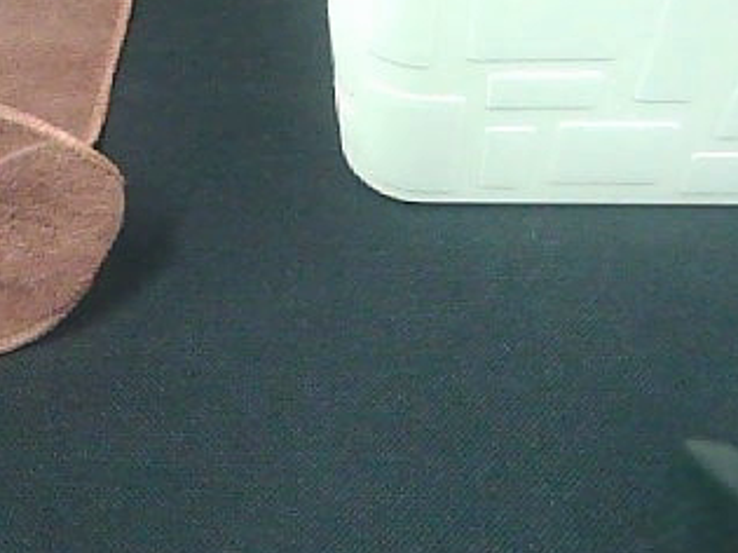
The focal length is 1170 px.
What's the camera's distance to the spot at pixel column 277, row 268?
0.425 meters
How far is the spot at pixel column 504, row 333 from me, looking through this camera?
0.414 meters
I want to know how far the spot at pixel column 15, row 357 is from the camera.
0.400 meters
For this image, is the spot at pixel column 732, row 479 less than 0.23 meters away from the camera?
yes
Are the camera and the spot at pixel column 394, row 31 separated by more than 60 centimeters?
no
